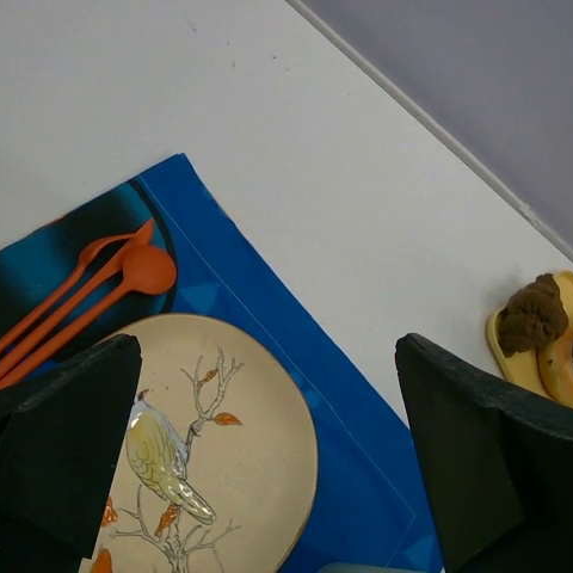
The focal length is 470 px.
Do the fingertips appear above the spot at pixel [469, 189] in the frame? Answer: No.
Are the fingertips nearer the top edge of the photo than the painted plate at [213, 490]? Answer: Yes.
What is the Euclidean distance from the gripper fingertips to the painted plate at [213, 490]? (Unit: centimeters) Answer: The gap is 21.6 centimetres.
